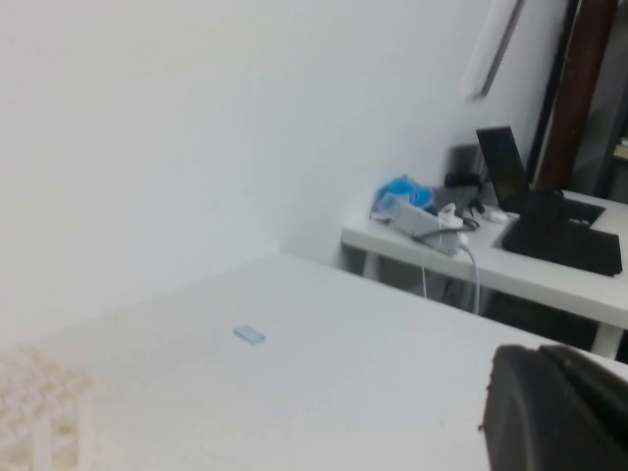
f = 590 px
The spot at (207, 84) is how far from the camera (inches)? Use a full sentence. From where the picture was taken, the spot at (207, 84) is about 21.3 inches away.
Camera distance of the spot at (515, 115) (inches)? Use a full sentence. The depth of the spot at (515, 115) is 46.0 inches.
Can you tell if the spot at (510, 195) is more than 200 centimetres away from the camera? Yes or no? No.
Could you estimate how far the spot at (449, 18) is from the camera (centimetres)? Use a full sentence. The range from the camera to the spot at (449, 18) is 84.1 centimetres.
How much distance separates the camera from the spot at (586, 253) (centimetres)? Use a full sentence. The spot at (586, 253) lies at roughly 89.8 centimetres from the camera.
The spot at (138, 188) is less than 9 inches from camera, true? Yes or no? No.
